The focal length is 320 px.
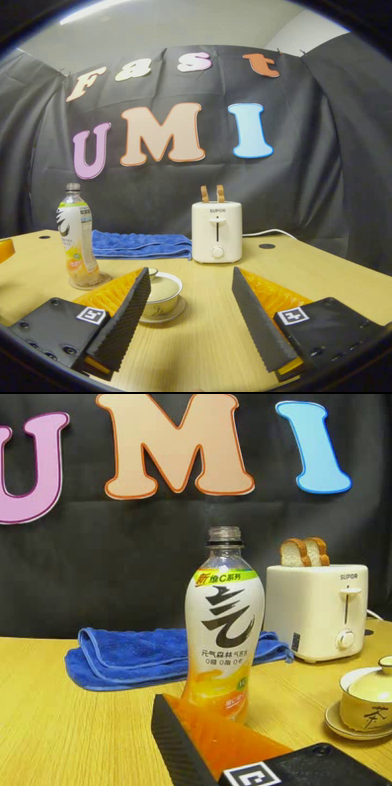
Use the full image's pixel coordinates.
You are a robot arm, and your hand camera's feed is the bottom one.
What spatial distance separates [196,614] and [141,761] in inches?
5.77

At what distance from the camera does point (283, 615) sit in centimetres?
57.4

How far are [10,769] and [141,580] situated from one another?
573 millimetres

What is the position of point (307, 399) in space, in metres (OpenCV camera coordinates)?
(0.401, -0.601, 0.756)

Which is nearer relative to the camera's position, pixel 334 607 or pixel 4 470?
pixel 334 607

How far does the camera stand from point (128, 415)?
0.635 meters

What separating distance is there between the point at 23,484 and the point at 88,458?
0.178 m

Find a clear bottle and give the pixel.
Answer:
(224, 626)

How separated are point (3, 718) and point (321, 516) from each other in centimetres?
83.4

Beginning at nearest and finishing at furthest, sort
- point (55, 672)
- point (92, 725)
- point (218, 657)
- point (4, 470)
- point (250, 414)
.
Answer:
point (218, 657) → point (92, 725) → point (55, 672) → point (4, 470) → point (250, 414)

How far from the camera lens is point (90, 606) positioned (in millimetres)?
706

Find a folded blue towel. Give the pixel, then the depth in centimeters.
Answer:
[136,657], 44.4 centimeters

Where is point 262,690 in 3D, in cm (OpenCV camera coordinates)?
(9.5, 14.6, 39.4)

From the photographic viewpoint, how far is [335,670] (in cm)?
45.7

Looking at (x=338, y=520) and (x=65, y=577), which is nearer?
(x=65, y=577)

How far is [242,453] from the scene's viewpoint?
2.409 feet

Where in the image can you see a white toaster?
[316, 608]

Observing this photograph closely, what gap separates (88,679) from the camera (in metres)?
0.379

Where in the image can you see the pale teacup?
(379, 698)

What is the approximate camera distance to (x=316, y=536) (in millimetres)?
790

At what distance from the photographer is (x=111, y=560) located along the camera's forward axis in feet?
2.285
